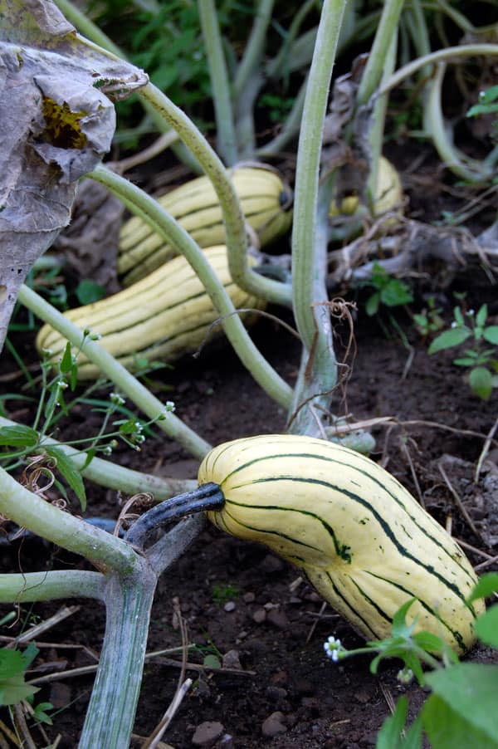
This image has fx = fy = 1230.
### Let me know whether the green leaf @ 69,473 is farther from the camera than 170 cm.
No.

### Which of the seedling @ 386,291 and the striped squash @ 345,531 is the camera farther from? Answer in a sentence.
From the camera's viewpoint, the farther of the seedling @ 386,291 and the striped squash @ 345,531 is the seedling.

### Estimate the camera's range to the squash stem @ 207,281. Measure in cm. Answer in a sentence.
From the viewpoint of this photo, the squash stem @ 207,281 is 81.2 cm away.

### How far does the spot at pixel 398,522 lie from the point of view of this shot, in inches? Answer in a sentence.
The spot at pixel 398,522 sits 28.0 in from the camera.

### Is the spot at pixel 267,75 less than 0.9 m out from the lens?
No.

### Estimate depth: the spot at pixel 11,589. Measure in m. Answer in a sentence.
The spot at pixel 11,589 is at a depth of 0.683 m.

